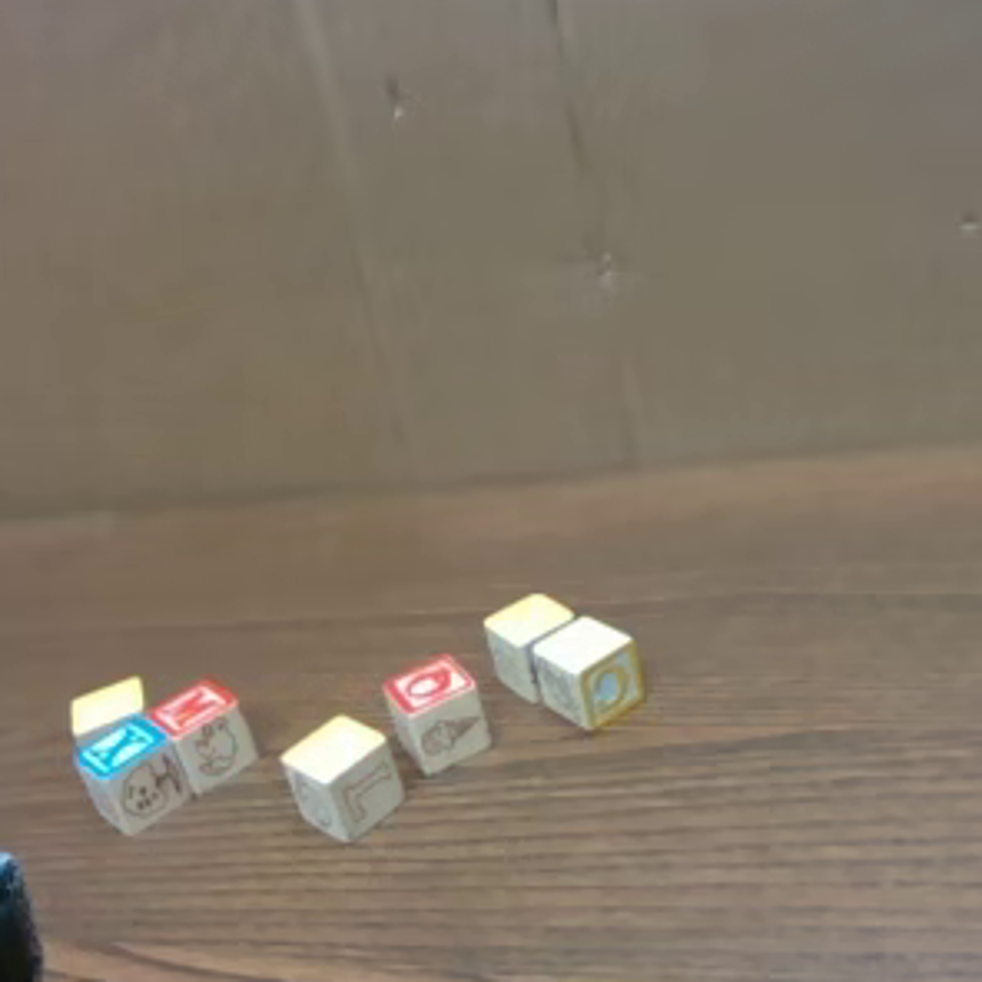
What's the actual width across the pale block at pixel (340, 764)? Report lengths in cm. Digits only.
4.1
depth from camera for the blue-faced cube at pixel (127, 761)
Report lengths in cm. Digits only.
41.7
